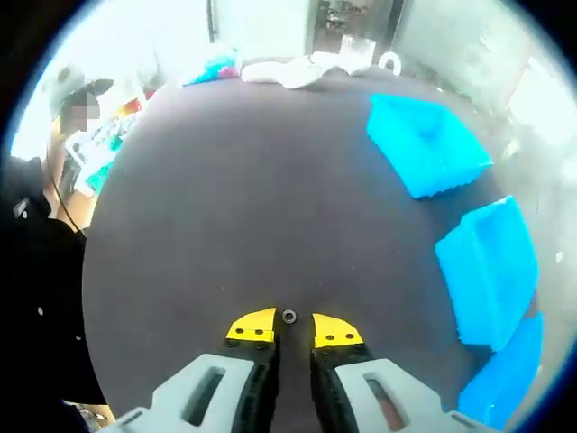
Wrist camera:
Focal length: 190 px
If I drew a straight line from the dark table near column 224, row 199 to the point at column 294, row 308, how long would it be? 0.106 metres
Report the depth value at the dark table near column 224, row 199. 0.158 metres
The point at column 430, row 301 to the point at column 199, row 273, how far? 0.193 metres
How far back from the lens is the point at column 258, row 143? 0.190 metres
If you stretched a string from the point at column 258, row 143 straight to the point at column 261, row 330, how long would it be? 0.177 metres
